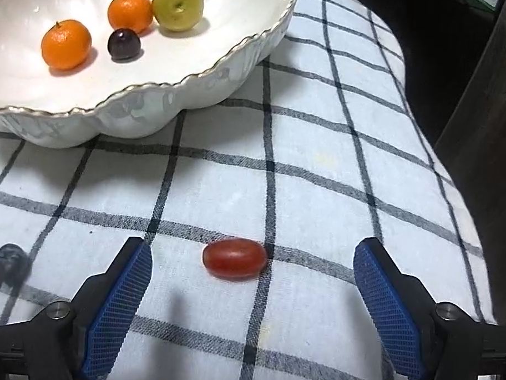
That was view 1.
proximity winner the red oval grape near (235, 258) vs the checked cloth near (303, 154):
the red oval grape
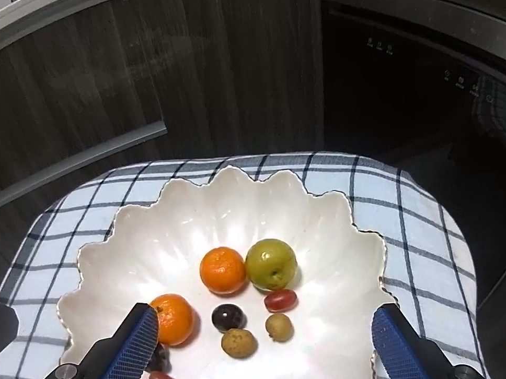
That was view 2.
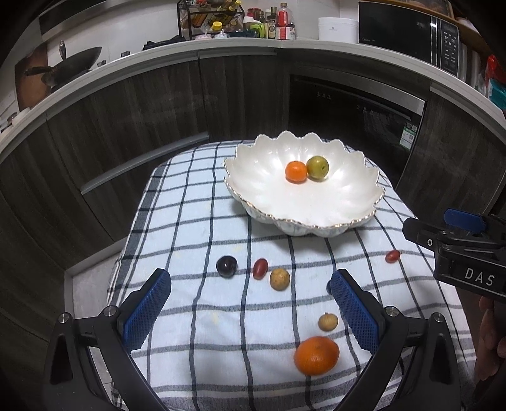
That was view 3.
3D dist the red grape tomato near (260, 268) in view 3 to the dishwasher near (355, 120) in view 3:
63.1 centimeters
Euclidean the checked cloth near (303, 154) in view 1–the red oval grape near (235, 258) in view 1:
8.4 centimeters
